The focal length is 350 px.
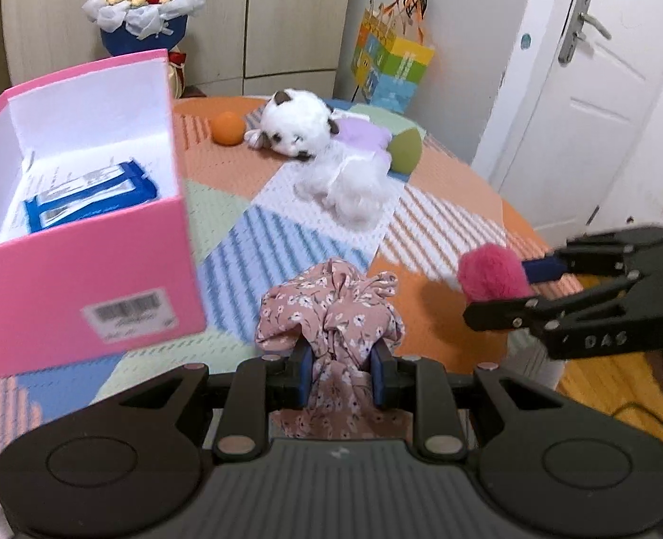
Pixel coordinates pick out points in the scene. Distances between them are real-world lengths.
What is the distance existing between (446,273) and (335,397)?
20.1 centimetres

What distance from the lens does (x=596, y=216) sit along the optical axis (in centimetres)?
124.9

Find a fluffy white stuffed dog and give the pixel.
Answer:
(320, 152)

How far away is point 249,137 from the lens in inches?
14.90

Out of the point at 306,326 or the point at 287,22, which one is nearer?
the point at 306,326

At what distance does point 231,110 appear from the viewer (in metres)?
0.46

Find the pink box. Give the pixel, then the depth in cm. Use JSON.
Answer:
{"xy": [73, 290], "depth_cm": 13.9}

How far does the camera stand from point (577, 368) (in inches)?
39.58

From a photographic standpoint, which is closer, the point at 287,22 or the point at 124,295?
the point at 124,295

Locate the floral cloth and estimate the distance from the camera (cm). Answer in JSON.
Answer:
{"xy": [329, 309], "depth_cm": 13.7}

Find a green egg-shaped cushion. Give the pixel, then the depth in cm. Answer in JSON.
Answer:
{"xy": [405, 150], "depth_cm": 37.1}

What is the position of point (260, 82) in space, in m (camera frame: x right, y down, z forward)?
(-0.228, -0.591, 0.997)

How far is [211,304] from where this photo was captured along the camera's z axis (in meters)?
0.23

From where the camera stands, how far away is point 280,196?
0.32 meters

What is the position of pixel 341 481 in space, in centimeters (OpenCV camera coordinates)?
(0.2, 3.6, 5.3)

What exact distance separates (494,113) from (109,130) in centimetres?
70.8

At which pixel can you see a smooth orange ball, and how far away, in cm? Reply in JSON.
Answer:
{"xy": [228, 128], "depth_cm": 35.9}

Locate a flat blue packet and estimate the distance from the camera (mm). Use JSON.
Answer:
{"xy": [92, 195], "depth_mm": 252}

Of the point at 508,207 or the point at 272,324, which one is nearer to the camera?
the point at 272,324

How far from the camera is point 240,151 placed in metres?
0.37

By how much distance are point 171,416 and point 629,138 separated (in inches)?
60.65

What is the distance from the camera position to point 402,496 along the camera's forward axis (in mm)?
49

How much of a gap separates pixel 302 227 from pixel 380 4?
2.842 feet
